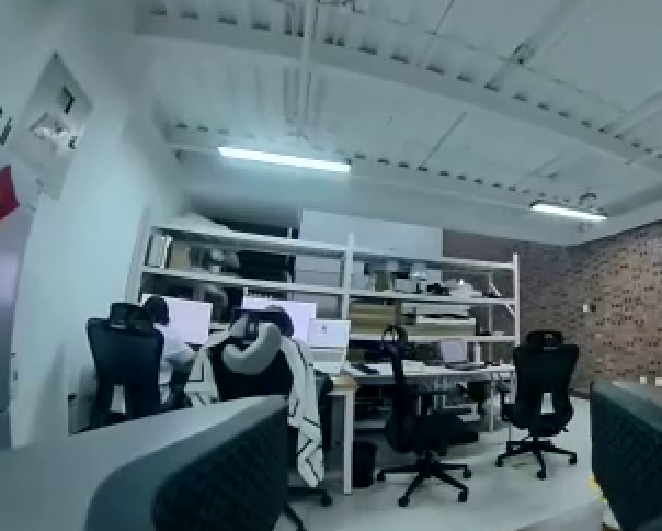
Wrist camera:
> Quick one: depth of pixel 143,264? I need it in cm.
296.9cm
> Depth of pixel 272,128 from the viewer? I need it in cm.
311.4cm
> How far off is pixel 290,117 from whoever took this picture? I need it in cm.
289.4cm
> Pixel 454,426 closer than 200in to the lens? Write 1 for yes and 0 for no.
1
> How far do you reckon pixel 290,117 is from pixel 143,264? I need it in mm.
1824mm
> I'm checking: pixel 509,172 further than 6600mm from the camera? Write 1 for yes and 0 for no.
0
